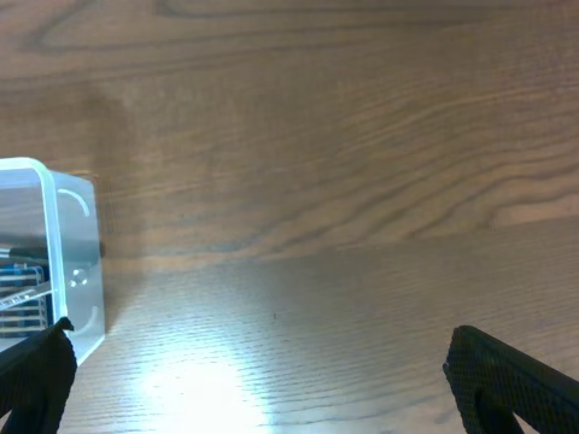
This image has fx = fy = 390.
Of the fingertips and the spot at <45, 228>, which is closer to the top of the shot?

The spot at <45, 228> is closer to the top edge than the fingertips.

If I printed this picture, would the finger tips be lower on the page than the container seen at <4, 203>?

Yes.

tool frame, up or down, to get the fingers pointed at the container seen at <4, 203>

For pointing at the container seen at <4, 203>, the required vertical shift in the tool frame is down.

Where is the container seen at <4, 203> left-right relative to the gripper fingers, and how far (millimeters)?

258 millimeters left to line up with the container seen at <4, 203>.

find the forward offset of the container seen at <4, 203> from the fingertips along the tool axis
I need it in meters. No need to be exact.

0.29 meters along the approach axis.

